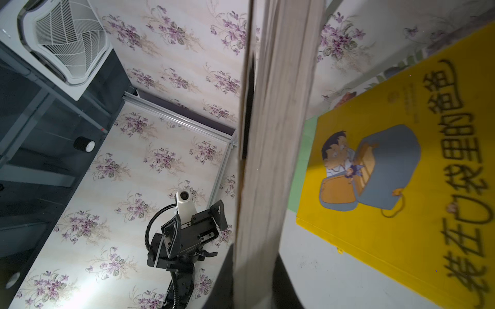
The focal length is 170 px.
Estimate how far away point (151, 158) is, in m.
0.85
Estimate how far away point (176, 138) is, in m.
0.90
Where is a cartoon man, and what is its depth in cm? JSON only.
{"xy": [337, 155], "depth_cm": 19.4}
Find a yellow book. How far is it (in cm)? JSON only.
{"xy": [397, 196], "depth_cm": 12.3}
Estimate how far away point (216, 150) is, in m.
0.95
